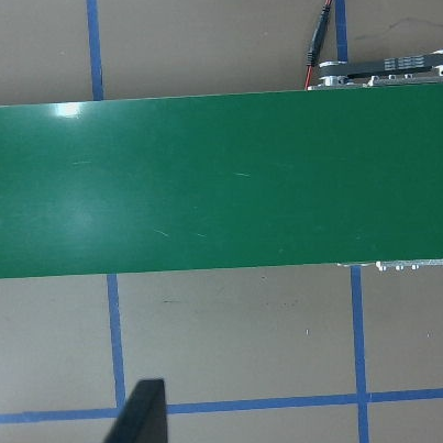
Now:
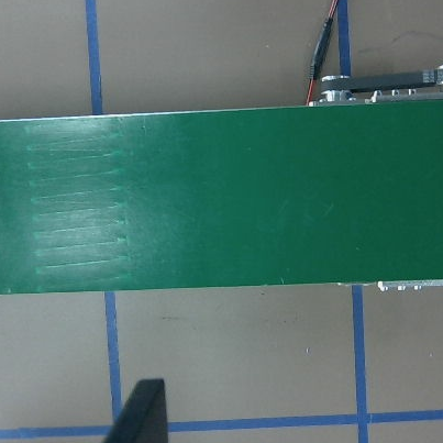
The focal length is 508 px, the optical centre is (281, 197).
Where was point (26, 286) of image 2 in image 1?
[30, 269]
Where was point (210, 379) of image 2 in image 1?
[211, 362]
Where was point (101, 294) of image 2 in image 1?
[103, 277]
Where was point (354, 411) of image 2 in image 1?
[354, 391]
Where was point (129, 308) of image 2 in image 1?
[131, 292]
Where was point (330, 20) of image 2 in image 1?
[327, 8]
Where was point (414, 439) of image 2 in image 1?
[413, 418]
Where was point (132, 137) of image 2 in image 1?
[134, 122]
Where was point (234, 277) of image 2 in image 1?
[235, 259]
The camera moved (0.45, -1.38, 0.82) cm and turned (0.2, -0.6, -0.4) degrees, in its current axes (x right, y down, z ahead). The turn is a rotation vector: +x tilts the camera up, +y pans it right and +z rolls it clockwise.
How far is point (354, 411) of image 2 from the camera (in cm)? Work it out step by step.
Match in image 1: (354, 391)
Lens distortion: small
Corrected for the turn = (354, 391) rotated by (-0.2, 0.6, 0.4) degrees = (358, 394)
Disparity in y = 394 - 411 = -17 px
Pixels from centre = 394 - 197 = 197 px
Depth = (focal length * move down - pixels from centre * move ahead) / disparity = (508 * (-1.38) - 197 * 0.82) / (-17) = (-701.04 - 161.54) / (-17) = -862.58 / (-17) = 50.7 cm
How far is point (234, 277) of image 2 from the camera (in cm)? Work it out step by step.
Match in image 1: (235, 259)
Lens distortion: small
Corrected for the turn = (235, 259) rotated by (-0.2, 0.6, 0.4) degrees = (240, 260)
Disparity in y = 260 - 277 = -17 px
Pixels from centre = 260 - 197 = 63 px
Depth = (focal length * move down - pixels from centre * move ahead) / disparity = (508 * (-1.38) - 63 * 0.82) / (-17) = (-701.04 - 51.66) / (-17) = -752.7 / (-17) = 44.3 cm
